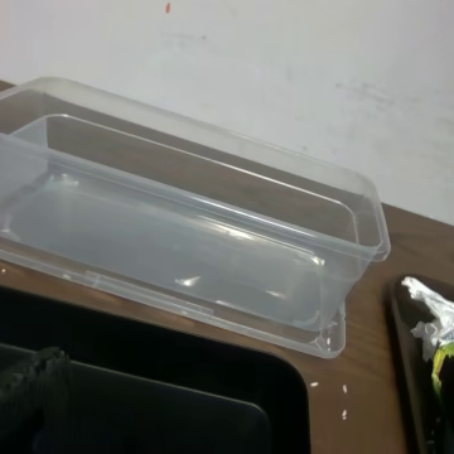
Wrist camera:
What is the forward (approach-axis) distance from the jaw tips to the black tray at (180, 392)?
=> Along the tool axis, the black tray at (180, 392) sits beyond the tool tip by 12.0 cm.
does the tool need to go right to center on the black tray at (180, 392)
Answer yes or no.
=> No.
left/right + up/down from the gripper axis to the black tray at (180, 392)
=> The in-plane displacement from the gripper axis to the black tray at (180, 392) amounts to 4.9 cm to the left and 14.0 cm down.
